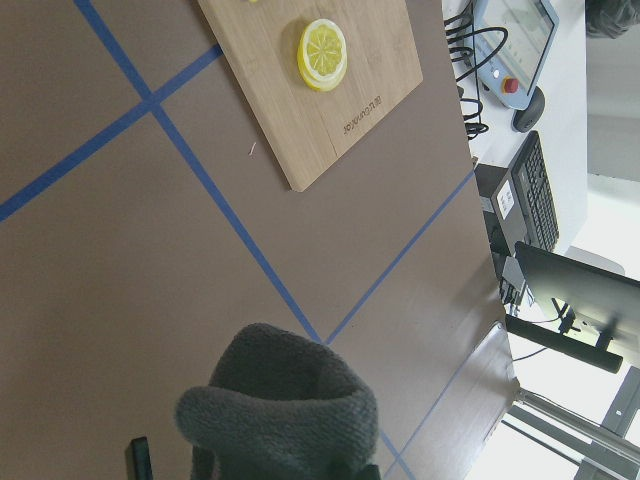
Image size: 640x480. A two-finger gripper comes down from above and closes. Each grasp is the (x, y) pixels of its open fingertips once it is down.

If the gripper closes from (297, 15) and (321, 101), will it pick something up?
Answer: Yes

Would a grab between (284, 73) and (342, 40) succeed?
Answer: Yes

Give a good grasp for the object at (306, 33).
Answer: [[314, 100], [315, 8]]

